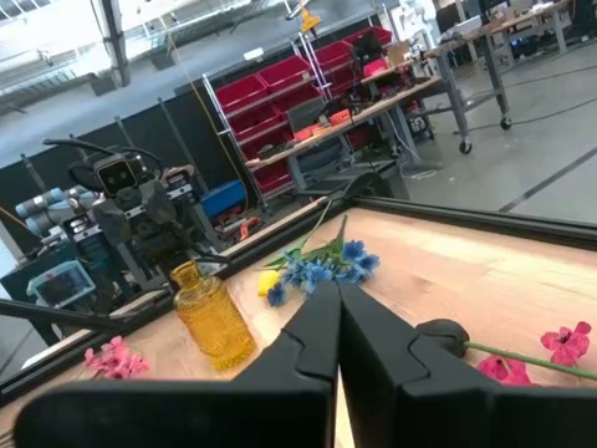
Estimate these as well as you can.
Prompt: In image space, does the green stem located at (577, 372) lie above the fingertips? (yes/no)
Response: no

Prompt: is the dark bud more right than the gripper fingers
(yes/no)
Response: yes

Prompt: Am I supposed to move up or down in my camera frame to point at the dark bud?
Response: down

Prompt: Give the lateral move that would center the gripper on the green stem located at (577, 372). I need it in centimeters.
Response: right 17.4

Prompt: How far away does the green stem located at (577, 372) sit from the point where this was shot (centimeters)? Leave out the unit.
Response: 26.5

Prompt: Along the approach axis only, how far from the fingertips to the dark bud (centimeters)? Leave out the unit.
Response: 18.6

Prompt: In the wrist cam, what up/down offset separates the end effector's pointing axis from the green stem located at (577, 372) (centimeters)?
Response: down 12.9

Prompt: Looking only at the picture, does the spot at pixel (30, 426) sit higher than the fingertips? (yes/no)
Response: no

